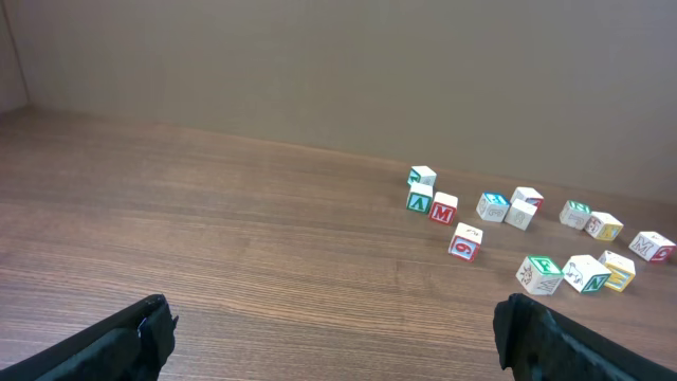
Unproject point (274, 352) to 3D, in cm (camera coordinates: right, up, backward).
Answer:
(-5.0, -12.4, -26.3)

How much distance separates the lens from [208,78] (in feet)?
1.845

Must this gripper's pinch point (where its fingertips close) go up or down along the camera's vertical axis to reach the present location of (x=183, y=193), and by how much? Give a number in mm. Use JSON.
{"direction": "up", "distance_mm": 31}

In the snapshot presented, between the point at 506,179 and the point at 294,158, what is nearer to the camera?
the point at 294,158

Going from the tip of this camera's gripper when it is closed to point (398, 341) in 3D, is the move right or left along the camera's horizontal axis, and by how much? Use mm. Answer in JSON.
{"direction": "right", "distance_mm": 51}

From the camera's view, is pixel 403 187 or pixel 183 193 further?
pixel 403 187

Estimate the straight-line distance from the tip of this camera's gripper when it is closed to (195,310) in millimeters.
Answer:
233

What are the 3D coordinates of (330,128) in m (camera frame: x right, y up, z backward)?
(-0.015, 0.109, -0.600)

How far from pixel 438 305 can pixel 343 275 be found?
0.319 feet

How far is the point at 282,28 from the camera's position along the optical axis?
52.0 centimetres

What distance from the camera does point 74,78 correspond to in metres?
0.569

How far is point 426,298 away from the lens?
1.110 ft

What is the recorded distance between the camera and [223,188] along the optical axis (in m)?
0.450

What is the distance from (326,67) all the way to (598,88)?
0.440 m

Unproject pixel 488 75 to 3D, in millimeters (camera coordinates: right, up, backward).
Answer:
(238, 185, -545)

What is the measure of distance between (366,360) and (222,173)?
0.326m

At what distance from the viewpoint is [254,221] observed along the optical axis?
403 millimetres

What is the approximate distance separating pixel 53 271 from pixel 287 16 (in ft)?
1.412

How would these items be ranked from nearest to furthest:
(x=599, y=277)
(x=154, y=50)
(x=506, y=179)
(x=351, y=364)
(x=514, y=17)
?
(x=351, y=364) → (x=599, y=277) → (x=514, y=17) → (x=154, y=50) → (x=506, y=179)

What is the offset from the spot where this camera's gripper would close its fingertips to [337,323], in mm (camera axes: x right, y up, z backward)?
(0, -81, -202)

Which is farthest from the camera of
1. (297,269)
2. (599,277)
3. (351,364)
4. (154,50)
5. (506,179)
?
(506,179)

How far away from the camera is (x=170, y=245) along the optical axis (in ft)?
1.133

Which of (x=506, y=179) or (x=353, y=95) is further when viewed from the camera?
(x=506, y=179)

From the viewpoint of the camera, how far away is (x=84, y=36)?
0.534 meters

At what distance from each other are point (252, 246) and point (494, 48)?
460 mm

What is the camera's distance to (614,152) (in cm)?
60.5

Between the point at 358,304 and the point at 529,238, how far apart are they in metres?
0.288
